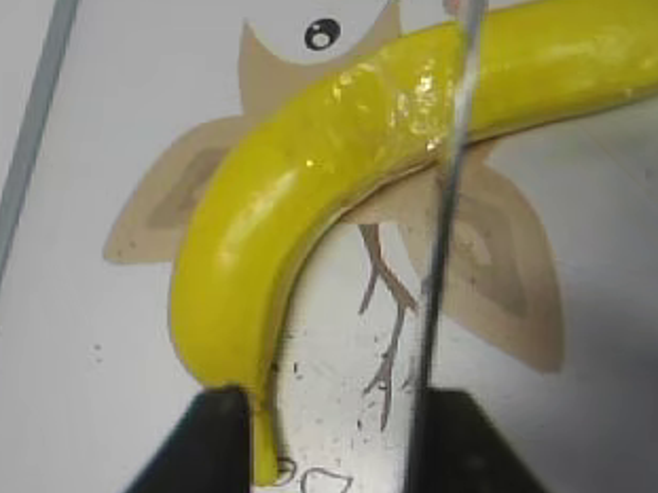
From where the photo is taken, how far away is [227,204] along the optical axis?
27.8cm

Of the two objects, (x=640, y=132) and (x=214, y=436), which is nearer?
(x=214, y=436)

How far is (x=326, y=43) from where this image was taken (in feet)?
1.01

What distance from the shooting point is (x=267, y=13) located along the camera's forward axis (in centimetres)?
31.1

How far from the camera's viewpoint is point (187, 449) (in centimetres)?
10.1

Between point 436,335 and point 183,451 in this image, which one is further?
point 436,335

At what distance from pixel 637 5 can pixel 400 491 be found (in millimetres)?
146

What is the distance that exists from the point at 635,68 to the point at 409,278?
0.09 metres

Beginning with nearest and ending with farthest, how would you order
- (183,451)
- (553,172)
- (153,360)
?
(183,451) < (553,172) < (153,360)

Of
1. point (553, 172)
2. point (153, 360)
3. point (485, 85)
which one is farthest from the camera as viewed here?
point (153, 360)

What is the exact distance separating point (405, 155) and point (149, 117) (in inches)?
3.61

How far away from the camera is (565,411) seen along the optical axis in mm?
286

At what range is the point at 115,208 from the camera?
31.9cm

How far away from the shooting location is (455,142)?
27.8 cm

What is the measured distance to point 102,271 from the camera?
31.9 cm

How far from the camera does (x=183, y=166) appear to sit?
0.32 meters

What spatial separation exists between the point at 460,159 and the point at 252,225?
0.06 m

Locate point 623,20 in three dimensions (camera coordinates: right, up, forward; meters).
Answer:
(0.074, 0.057, 0.262)

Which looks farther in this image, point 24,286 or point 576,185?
point 24,286

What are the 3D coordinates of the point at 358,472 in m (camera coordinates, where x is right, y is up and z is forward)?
(0.008, -0.064, 0.297)

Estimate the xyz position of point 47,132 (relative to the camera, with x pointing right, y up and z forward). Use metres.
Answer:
(-0.089, 0.036, 0.326)

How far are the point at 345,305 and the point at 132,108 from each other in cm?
9.1

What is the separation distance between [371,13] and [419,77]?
0.04 metres
